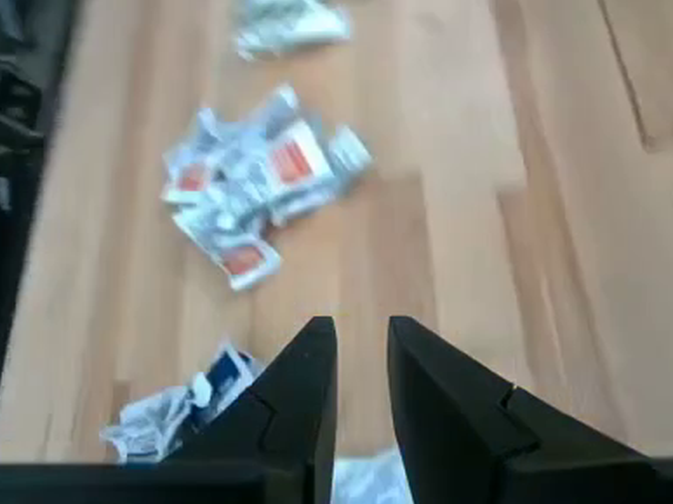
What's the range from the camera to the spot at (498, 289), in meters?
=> Close to 0.226 m.
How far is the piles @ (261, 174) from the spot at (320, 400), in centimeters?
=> approx 22.3 cm
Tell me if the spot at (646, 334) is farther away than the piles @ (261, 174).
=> No.
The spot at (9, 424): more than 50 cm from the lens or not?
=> No.
